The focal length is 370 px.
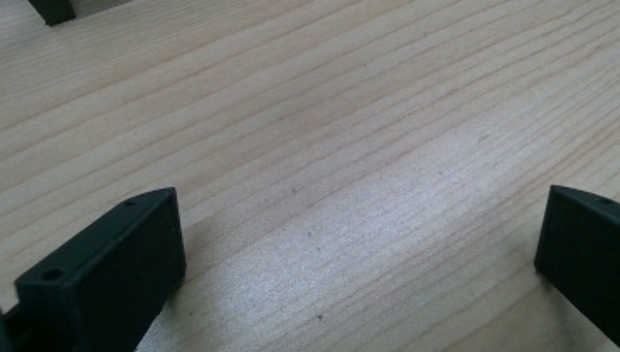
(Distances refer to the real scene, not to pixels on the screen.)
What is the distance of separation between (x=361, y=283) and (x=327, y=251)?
0.034 feet

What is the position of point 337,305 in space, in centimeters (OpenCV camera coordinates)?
(0.6, 2.8, 7.9)

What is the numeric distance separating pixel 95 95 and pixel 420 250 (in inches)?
3.94

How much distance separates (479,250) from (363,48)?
0.069 m

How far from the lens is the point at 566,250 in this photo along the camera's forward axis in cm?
6.5

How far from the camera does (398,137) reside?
0.099 meters

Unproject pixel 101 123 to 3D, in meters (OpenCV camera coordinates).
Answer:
(-0.058, -0.015, 0.103)

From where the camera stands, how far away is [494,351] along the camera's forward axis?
73 mm

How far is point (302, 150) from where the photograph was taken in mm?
97

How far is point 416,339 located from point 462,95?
6.8 centimetres

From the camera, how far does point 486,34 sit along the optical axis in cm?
11.6

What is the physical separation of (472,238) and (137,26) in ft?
0.394

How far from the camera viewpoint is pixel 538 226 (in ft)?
0.280

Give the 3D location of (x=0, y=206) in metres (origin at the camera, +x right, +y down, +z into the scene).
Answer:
(-0.076, 0.008, 0.092)

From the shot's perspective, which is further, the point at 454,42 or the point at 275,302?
the point at 454,42

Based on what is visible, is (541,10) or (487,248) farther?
(541,10)

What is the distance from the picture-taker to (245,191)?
9.2 cm

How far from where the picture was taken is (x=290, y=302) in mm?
79

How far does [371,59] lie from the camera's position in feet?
0.368

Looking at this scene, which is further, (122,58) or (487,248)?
(122,58)

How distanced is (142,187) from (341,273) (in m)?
0.054
